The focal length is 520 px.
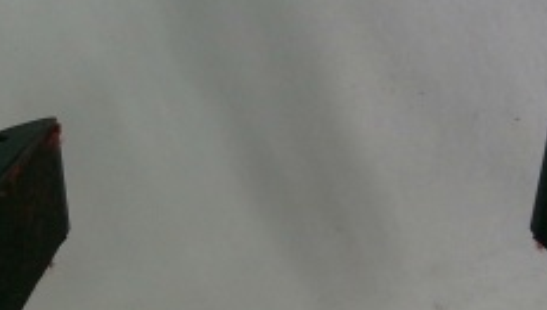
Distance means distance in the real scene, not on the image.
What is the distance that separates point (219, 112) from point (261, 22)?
1.29 inches

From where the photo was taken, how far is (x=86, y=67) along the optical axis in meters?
0.169

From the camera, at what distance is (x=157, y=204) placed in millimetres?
184

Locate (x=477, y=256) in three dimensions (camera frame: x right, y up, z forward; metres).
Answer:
(0.065, -0.032, 0.171)

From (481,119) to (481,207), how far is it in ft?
0.094

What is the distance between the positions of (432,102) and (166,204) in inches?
3.77

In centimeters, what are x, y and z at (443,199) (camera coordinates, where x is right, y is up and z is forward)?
(5.3, -1.4, 16.5)

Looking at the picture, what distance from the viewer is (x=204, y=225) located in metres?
0.184

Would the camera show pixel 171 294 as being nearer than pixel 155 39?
No

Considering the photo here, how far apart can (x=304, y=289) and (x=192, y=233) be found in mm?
44

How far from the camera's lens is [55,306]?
0.210m

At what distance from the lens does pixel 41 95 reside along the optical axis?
6.94 inches

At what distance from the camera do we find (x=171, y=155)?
6.92 inches

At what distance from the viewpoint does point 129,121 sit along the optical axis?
17.4cm

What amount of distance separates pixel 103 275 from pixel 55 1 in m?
0.104

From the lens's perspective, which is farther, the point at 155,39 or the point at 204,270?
the point at 204,270

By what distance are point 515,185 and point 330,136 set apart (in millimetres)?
57

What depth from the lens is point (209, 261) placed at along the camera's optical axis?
0.621ft

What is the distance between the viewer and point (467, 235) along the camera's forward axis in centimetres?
16.8

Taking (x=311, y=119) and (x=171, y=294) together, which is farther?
(x=171, y=294)

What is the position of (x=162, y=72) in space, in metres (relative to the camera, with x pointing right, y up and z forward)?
(-0.036, 0.027, 0.165)
